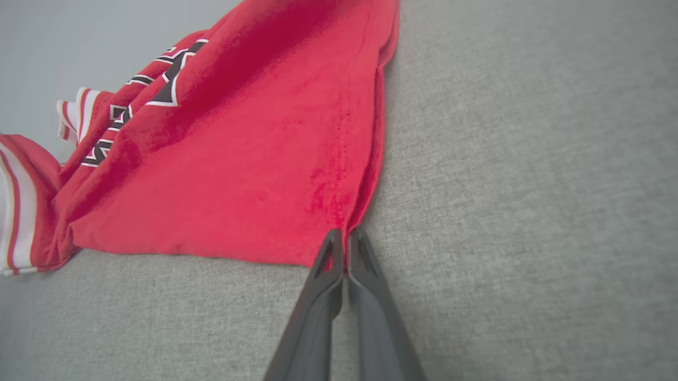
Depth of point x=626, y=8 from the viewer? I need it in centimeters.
10 cm
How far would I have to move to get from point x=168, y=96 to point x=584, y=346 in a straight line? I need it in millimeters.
223 mm
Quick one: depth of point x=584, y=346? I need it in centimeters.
6 cm
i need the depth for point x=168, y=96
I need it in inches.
7 in
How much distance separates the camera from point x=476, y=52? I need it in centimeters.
12 cm
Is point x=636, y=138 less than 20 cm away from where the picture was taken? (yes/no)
yes
